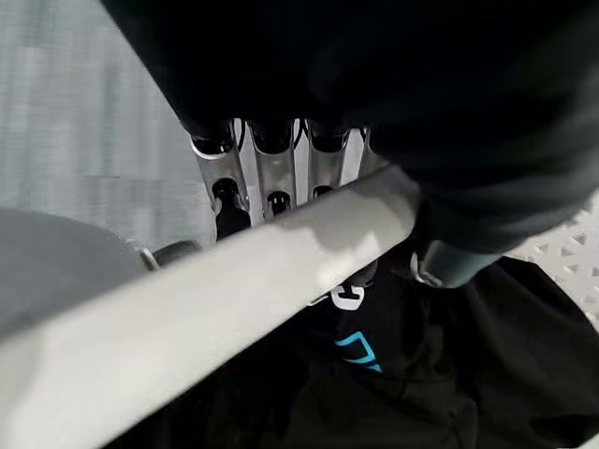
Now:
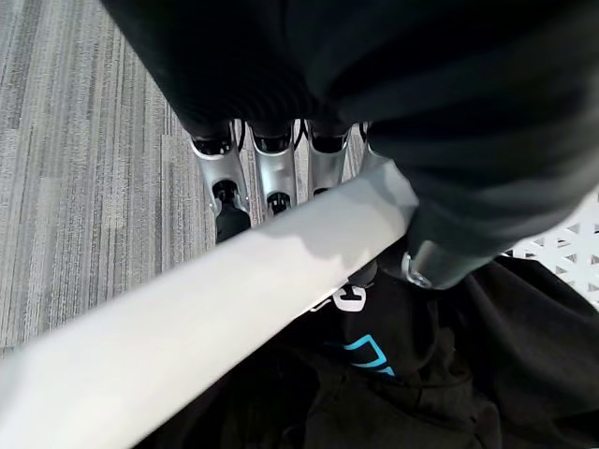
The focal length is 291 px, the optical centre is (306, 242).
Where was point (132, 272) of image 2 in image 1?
hidden
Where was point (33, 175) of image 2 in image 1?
hidden
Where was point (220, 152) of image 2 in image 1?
on the gripper
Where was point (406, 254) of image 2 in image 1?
on the gripper
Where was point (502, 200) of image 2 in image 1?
on the gripper
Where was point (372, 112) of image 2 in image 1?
on the gripper
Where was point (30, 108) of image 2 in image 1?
out of view
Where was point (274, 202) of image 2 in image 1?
on the gripper
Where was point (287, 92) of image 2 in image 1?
on the gripper
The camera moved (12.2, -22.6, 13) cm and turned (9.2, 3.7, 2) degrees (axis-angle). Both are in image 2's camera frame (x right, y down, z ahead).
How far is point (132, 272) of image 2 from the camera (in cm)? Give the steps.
In image 1: hidden, so can't triangulate
Depth ≈ 61.7 cm
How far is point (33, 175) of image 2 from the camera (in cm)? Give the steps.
In image 1: hidden, so can't triangulate
Depth ≈ 57.6 cm
